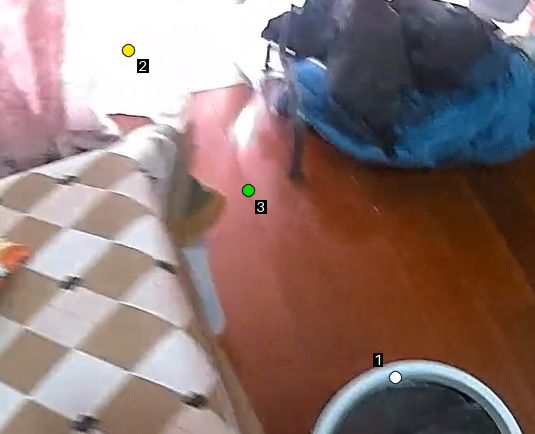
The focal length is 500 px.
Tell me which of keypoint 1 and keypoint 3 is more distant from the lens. keypoint 3
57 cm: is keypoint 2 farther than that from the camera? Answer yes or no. yes
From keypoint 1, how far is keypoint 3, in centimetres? approx. 60.7 cm
